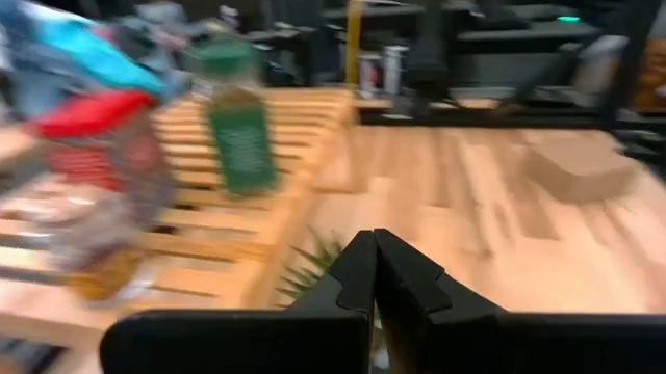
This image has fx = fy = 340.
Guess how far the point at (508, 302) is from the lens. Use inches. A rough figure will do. About 14 in
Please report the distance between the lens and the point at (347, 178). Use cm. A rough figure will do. About 61 cm
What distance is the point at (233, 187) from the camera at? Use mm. About 252 mm
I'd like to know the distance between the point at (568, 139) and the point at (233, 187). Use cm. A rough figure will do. About 56 cm
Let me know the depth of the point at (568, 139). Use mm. About 554 mm
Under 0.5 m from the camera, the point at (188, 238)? Yes
